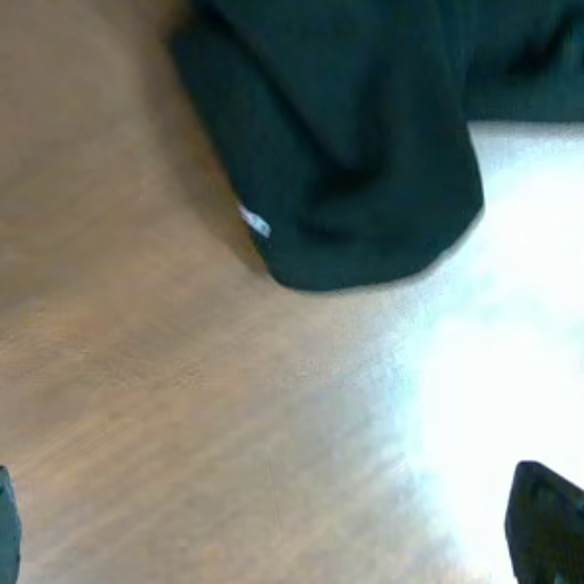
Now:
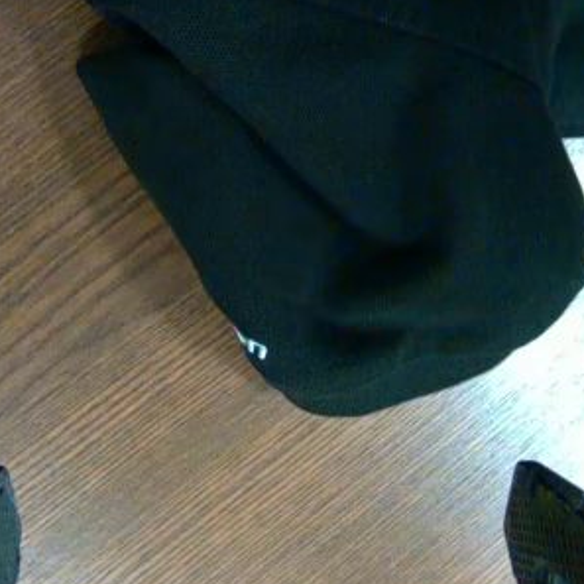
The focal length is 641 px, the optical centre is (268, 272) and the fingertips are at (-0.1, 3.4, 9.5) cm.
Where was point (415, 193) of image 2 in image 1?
[368, 137]
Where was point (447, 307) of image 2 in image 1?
[383, 222]
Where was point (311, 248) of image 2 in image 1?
[301, 168]
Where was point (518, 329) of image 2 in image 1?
[432, 247]
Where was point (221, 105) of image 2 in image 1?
[257, 68]
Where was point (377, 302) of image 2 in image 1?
[337, 209]
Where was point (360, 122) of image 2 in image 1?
[338, 87]
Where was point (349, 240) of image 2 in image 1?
[324, 166]
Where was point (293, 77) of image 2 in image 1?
[302, 53]
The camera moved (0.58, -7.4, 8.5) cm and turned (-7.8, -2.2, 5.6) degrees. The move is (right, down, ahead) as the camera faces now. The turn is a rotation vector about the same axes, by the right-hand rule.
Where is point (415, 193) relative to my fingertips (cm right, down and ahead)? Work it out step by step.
Same point in image 1: (368, 137)
Lens distortion: small
With the camera's turn undone = (368, 137) rotated by (7.8, 2.2, -5.6) degrees = (379, 30)
Parallax in y = 30 − 193 = -163 px
Pixels from centre = 30 − 272 = -242 px
Depth = (focal length × move down − pixels from centre × move ahead) ÷ parallax = (641 × (-7.4) − (-242) × 8.5) ÷ (-163) = (-4743.4 − (-2057)) ÷ (-163) = -2686.4 ÷ (-163) = 16.5 cm
Right of the camera = (x − centre x) × depth ÷ focal length = (415 − 268) × 16.5 ÷ 641 = 3.8 cm
Down from the camera = (y − centre y) × depth ÷ focal length = (193 − 272) × 16.5 ÷ 641 = -2.0 cm
Offset = (right, down, depth) − fingertips = (3.8, -2.0, 16.5) − (-0.1, 3.4, 9.5) = (3.9, -5.4, 7.0) cm
Between the fingers? no
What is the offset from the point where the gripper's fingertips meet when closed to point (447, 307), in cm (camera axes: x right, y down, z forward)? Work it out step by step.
Same point in image 1: (383, 222)
Lens distortion: small
With the camera's turn undone = (383, 222) rotated by (7.8, 2.2, -5.6) degrees = (401, 119)
Parallax in y = 119 − 307 = -188 px
Pixels from centre = 119 − 272 = -153 px
Depth = (focal length × move down − pixels from centre × move ahead) ÷ parallax = (641 × (-7.4) − (-153) × 8.5) ÷ (-188) = (-4743.4 − (-1300.5)) ÷ (-188) = -3442.9 ÷ (-188) = 18.3 cm
Right of the camera = (x − centre x) × depth ÷ focal length = (447 − 268) × 18.3 ÷ 641 = 5.1 cm
Down from the camera = (y − centre y) × depth ÷ focal length = (307 − 272) × 18.3 ÷ 641 = 1.0 cm
Offset = (right, down, depth) − fingertips = (5.1, 1.0, 18.3) − (-0.1, 3.4, 9.5) = (5.2, -2.4, 8.8) cm
Between the fingers? no
